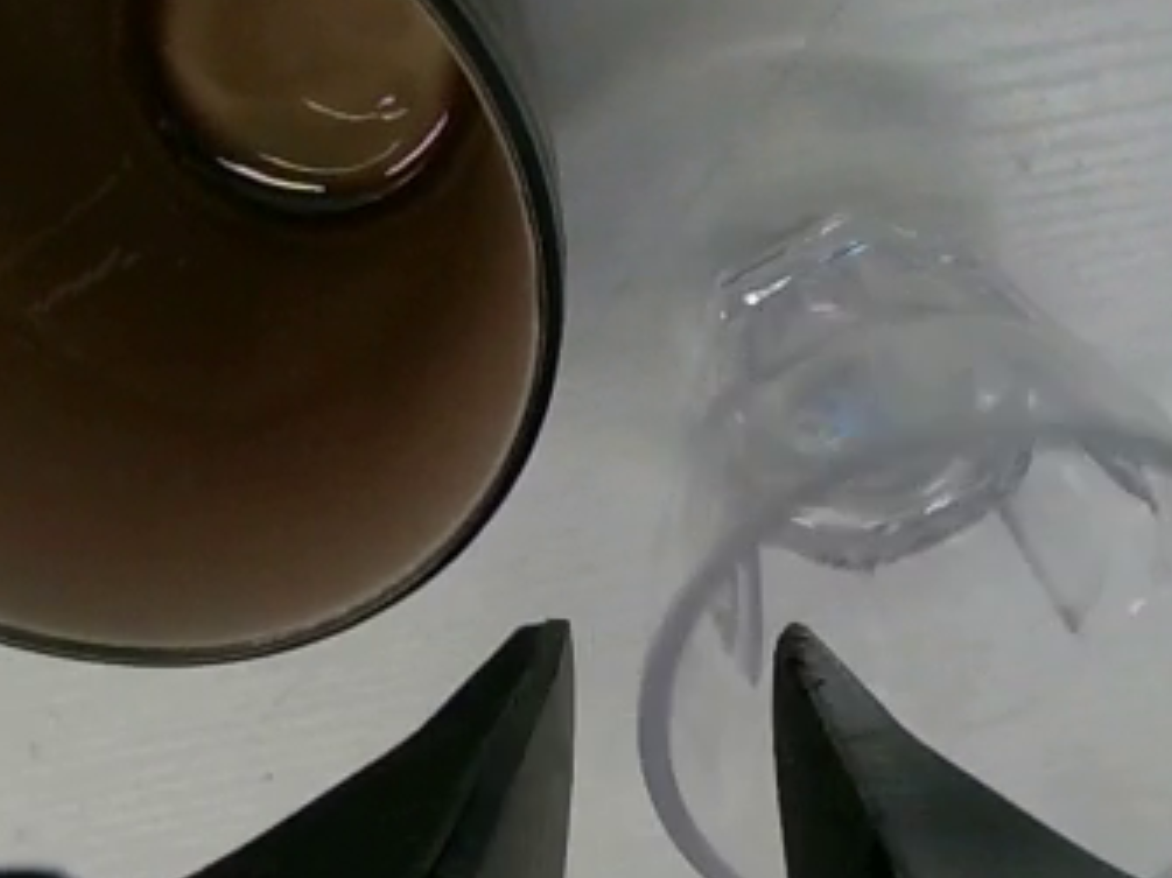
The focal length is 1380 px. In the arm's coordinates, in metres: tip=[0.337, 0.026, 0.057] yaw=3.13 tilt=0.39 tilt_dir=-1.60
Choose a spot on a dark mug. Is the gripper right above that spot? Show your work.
Dark mug: at (57, 148)
Spot straight below the gripper: (668, 425)
Offset right in the picture: about -0.062 m
Offset up in the picture: about 0.048 m
Picture right, in the arm's axes = (cos(yaw), sin(yaw)) = (cos(3.13), sin(3.13)) = (-1.000, 0.012)
Picture up, in the arm's axes = (-sin(yaw), cos(yaw)) = (-0.012, -1.000)
Move = offset right * picture right + offset up * picture up = -0.062 * (-1.000, 0.012) + 0.048 * (-0.012, -1.000) = (0.061, -0.049) m
Target = tip + move = (0.337, 0.026) + (0.061, -0.049) = (0.398, -0.023) m
Distance to move = sqrt(0.061^2 + (-0.049)^2) = 0.078 m
Lined up (within 0.02 m)? 0.078 >= 0.02, so no
